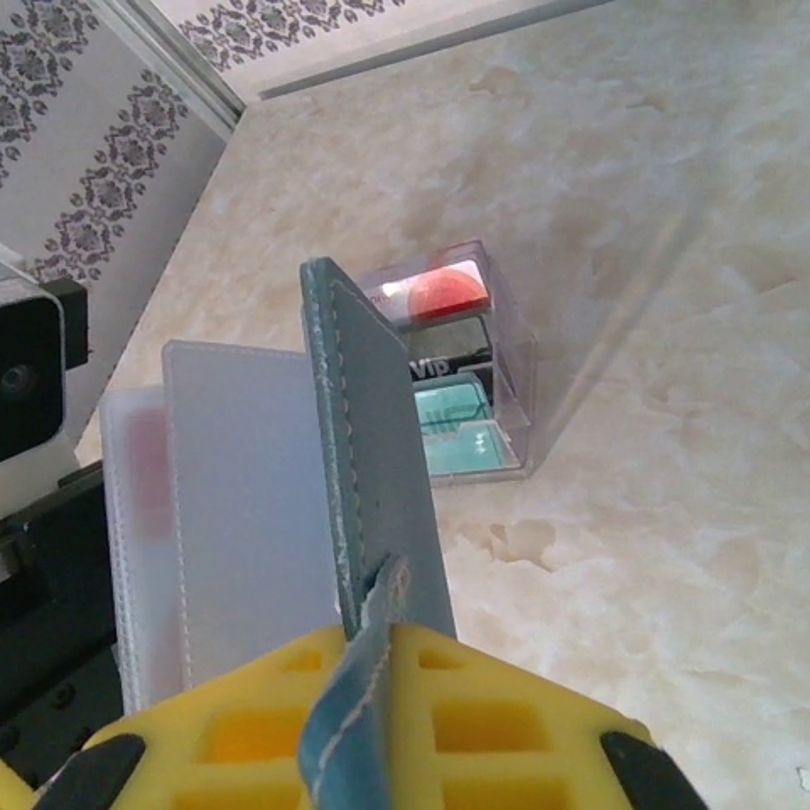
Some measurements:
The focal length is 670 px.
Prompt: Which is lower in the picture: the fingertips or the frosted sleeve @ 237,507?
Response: the fingertips

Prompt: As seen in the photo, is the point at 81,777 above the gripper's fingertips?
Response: no

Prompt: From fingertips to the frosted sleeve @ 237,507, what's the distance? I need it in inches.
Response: 1.8in

